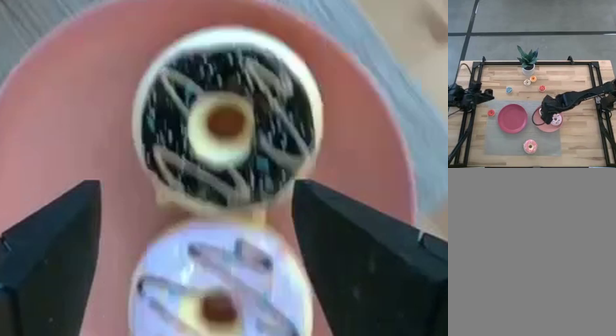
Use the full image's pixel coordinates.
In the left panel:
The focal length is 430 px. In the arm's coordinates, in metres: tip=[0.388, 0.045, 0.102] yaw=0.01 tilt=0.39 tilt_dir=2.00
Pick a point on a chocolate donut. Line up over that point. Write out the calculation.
Chocolate donut: pixel (227, 133)
Going straight down, the gripper lands at: (220, 176)
Gap right in the image ≈ 0.003 m
Gap up in the image ≈ 0.018 m
Image right, in the arm's axes = (cos(yaw), sin(yaw)) = (cos(0.01), sin(0.01)) = (1.000, 0.010)
Image up, in the arm's axes = (-sin(yaw), cos(yaw)) = (-0.010, 1.000)
Move = gap right × image right + gap up × image up = 0.003 × (1.000, 0.010) + 0.018 × (-0.010, 1.000) = (0.003, 0.018) m
New position = tip + move = (0.388, 0.045) + (0.003, 0.018) = (0.391, 0.063) m
Distance to move = √(0.003² + 0.018²) = 0.018 m
Lined up to begin with (within 0.02 m)? 0.018 < 0.02, so yes
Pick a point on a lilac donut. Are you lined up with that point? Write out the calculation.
Lilac donut: pixel (220, 304)
Going straight down, the gripper lands at: (220, 176)
Gap right in the image ≈ -0.001 m
Gap up in the image ≈ -0.054 m
Image right, in the arm's axes = (cos(yaw), sin(yaw)) = (cos(0.01), sin(0.01)) = (1.000, 0.010)
Image up, in the arm's axes = (-sin(yaw), cos(yaw)) = (-0.010, 1.000)
Move = gap right × image right + gap up × image up = -0.001 × (1.000, 0.010) + (-0.054) × (-0.010, 1.000) = (0.000, -0.054) m
New position = tip + move = (0.388, 0.045) + (0.000, -0.054) = (0.388, -0.009) m
Distance to move = √(0.000² + (-0.054)²) = 0.054 m
Lined up (within 0.02 m)? 0.054 ≥ 0.02, so no
